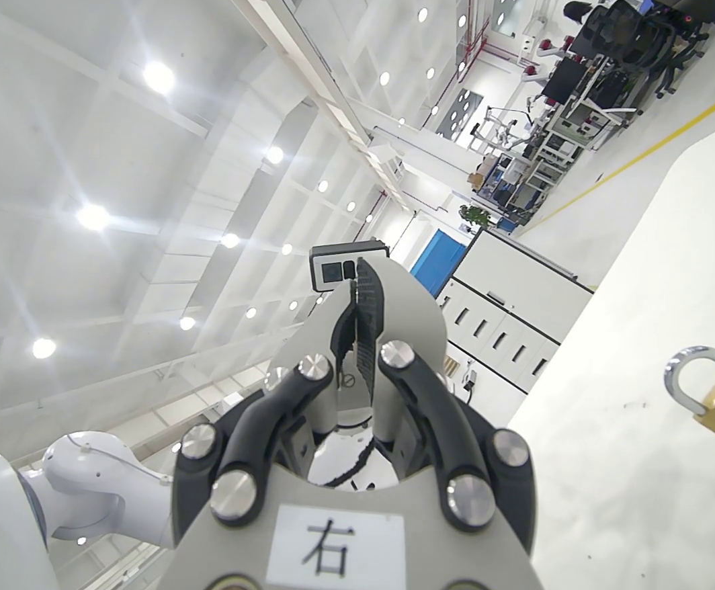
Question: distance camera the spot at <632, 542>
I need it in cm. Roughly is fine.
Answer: 21 cm

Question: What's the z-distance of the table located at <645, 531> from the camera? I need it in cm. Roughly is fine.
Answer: 21 cm

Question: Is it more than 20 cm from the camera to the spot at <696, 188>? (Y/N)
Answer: Y

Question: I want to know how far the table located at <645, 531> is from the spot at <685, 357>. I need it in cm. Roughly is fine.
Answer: 12 cm

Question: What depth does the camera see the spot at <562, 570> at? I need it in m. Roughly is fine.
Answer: 0.25 m

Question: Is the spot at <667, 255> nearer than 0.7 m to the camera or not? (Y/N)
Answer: Y

